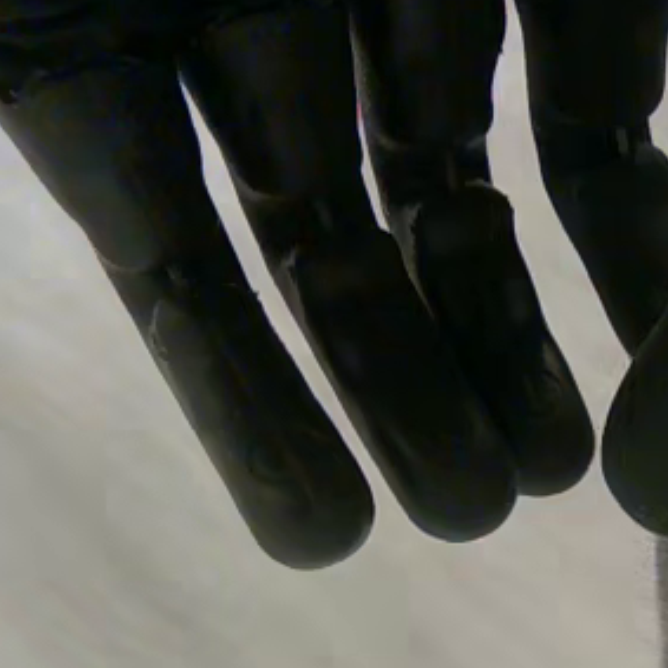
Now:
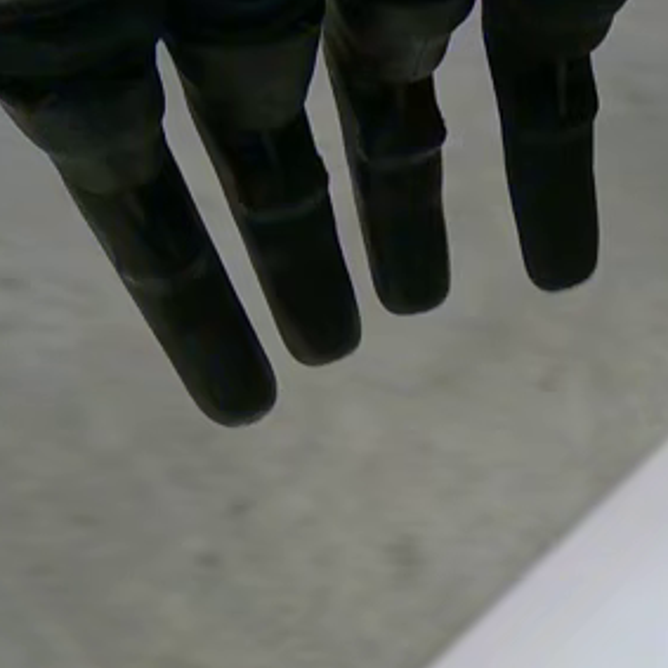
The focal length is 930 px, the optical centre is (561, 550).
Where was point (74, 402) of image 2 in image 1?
[255, 582]
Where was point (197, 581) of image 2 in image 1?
out of view
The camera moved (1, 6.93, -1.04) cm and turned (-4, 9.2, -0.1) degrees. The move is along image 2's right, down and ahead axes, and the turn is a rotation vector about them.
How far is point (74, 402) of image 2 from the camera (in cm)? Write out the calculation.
Same point in image 1: (255, 582)
Lens distortion: small
With the camera's turn undone = (255, 582) rotated by (4, -9.2, 0.1) degrees = (79, 516)
Shift in y = 516 - 402 = 114 px
Pixels from centre = 516 - 550 = -34 px
Depth = (focal length · move down - pixels from centre · move ahead) / shift = (930 · 6.93 - (-34) · (-1.04)) / 114 = (6444.9 - 35.36) / 114 = 6409.54 / 114 = 56.2 cm
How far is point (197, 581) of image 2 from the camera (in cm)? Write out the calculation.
Same point in image 1: out of view, so can't triangulate
Depth ≈ 57.8 cm
